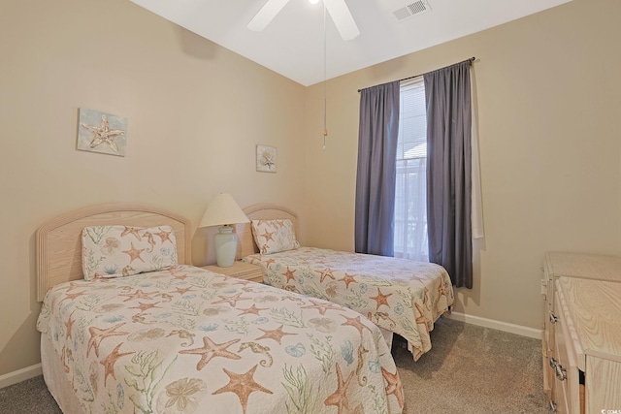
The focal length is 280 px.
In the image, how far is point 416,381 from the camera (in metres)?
1.83

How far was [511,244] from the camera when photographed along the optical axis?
2.54 m

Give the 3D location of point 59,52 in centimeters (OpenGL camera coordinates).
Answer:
(-174, 107, -197)

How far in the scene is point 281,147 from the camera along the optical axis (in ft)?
12.0

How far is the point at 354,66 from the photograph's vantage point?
3.37 metres

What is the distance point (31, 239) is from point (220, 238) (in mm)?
1279

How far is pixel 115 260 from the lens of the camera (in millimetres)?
1997

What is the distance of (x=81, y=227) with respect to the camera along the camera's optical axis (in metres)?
2.02

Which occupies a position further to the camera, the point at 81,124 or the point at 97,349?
the point at 81,124

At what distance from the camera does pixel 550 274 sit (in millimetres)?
1618

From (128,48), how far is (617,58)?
12.4 feet

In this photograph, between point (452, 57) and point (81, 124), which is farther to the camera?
point (452, 57)

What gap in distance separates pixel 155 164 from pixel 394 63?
2691mm

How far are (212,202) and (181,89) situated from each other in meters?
1.08

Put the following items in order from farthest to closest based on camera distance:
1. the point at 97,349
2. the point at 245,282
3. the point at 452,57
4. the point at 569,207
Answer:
the point at 452,57 > the point at 569,207 > the point at 245,282 > the point at 97,349

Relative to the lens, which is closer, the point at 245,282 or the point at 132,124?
the point at 245,282

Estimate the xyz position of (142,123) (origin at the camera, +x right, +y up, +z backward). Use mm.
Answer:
(-1414, 701, -2385)

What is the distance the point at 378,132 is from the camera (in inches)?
127

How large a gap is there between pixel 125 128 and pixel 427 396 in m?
2.85

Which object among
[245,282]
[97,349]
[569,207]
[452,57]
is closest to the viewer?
[97,349]

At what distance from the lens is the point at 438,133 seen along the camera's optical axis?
112 inches

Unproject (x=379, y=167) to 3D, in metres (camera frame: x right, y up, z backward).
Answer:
(0.78, 0.45, -3.19)

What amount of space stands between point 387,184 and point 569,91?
1.64 m
